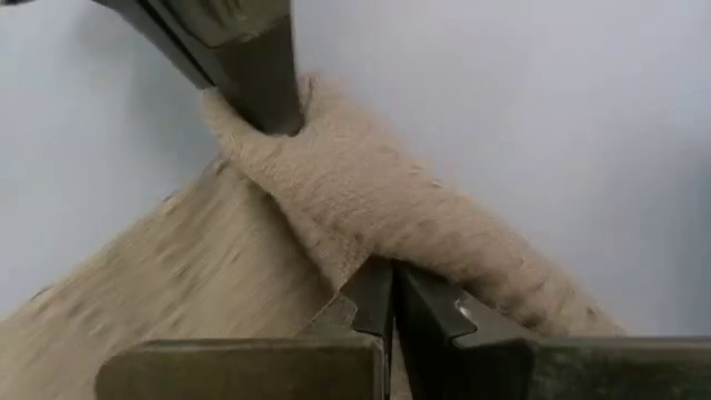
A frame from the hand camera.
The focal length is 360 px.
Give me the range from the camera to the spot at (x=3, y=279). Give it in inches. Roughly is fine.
5 inches
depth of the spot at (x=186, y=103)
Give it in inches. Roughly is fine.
5 inches
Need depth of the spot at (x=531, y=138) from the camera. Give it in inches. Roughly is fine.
5 inches
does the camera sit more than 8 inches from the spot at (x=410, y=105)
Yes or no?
no
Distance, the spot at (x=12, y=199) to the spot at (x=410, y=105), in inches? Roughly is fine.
6 inches
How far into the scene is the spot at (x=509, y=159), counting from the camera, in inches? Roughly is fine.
5 inches
